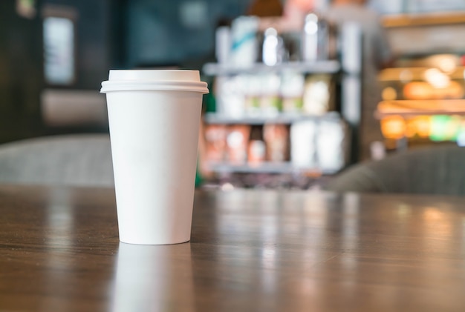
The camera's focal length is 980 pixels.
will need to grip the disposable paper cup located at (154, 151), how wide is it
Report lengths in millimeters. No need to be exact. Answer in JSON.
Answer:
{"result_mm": 77}
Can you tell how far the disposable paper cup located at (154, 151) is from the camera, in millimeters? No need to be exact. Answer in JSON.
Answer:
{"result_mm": 886}
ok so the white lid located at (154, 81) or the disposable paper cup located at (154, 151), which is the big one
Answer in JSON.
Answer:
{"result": "disposable paper cup"}
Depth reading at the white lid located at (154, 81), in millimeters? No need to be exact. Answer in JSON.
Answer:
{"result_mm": 871}
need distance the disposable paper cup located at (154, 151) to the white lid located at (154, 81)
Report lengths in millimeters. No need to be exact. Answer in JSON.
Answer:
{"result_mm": 65}
